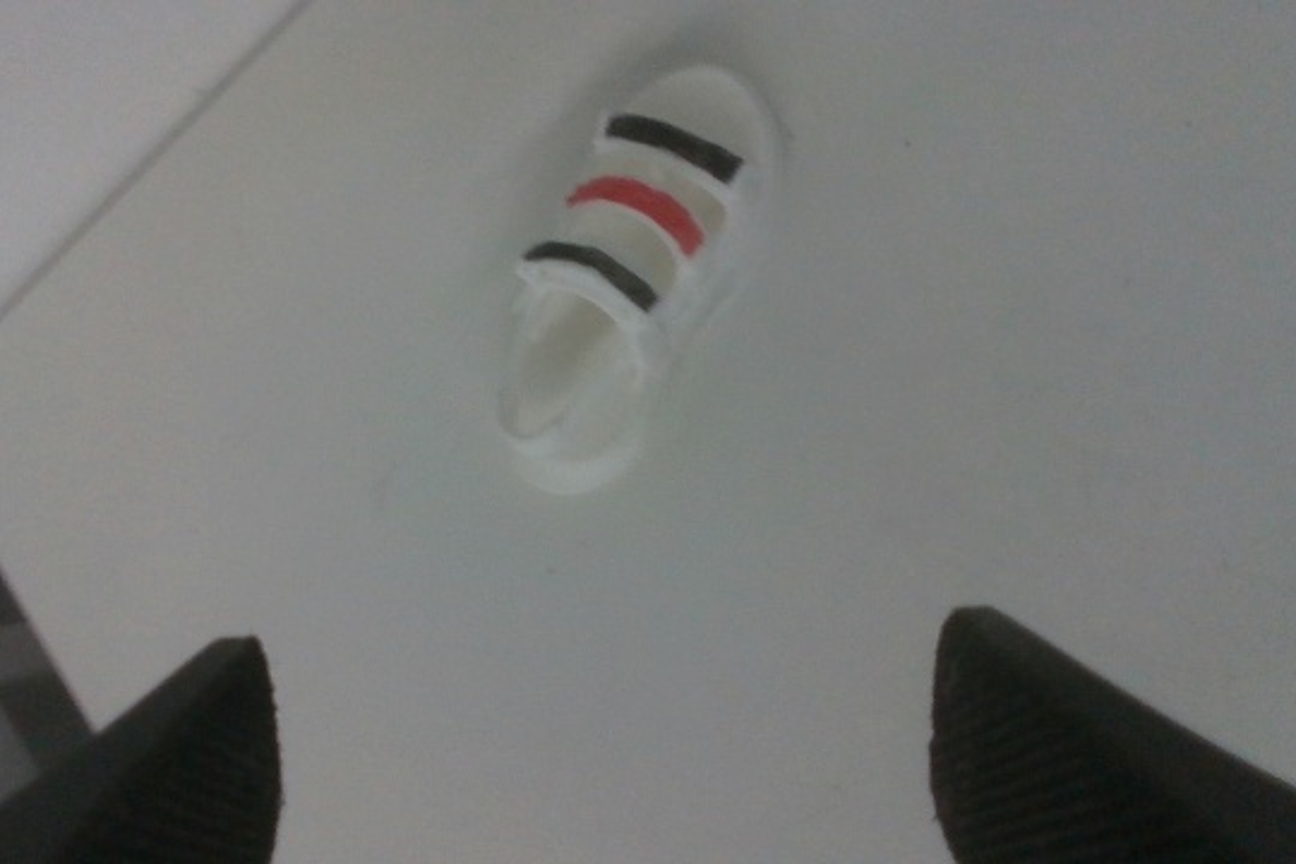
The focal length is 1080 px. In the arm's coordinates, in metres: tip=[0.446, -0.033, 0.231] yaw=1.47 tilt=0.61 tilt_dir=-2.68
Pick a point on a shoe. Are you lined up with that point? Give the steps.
Shoe: at (620, 294)
Going straight down, the gripper lands at: (856, 609)
Error right in the picture: about -0.046 m
Error up in the picture: about 0.085 m
Picture right, in the arm's axes = (cos(yaw), sin(yaw)) = (cos(1.47), sin(1.47)) = (0.101, 0.995)
Picture up, in the arm's axes = (-sin(yaw), cos(yaw)) = (-0.995, 0.101)
Move = error right * picture right + error up * picture up = -0.046 * (0.101, 0.995) + 0.085 * (-0.995, 0.101) = (-0.089, -0.037) m
Target = tip + move = (0.446, -0.033) + (-0.089, -0.037) = (0.357, -0.070) m
Length of the move = sqrt((-0.089)^2 + (-0.037)^2) = 0.096 m
Lined up (within 0.02 m)? 0.096 >= 0.02, so no
